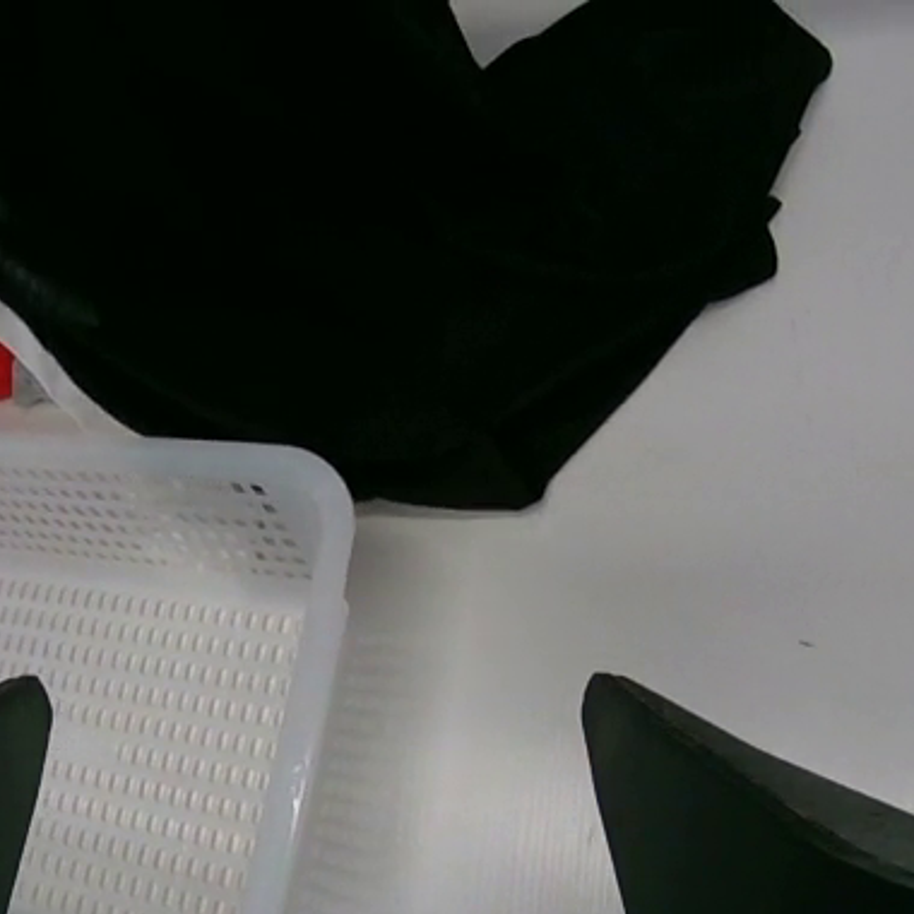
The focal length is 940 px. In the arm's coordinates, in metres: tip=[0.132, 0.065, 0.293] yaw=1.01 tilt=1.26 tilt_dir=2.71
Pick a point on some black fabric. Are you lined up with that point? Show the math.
Black fabric: pixel (475, 287)
Where the gripper would land, going straight down: (556, 849)
Offset right in the image ≈ -0.014 m
Offset up in the image ≈ 0.272 m
Image right, in the arm's axes = (cos(yaw), sin(yaw)) = (cos(1.01), sin(1.01)) = (0.532, 0.847)
Image up, in the arm's axes = (-sin(yaw), cos(yaw)) = (-0.847, 0.532)
Move = offset right · image right + offset up · image up = -0.014 · (0.532, 0.847) + 0.272 · (-0.847, 0.532) = (-0.238, 0.133) m
Target = tip + move = (0.132, 0.065) + (-0.238, 0.133) = (-0.106, 0.198) m
Length of the move = √((-0.238)² + 0.133²) = 0.273 m
Lined up (within 0.02 m)? 0.273 ≥ 0.02, so no
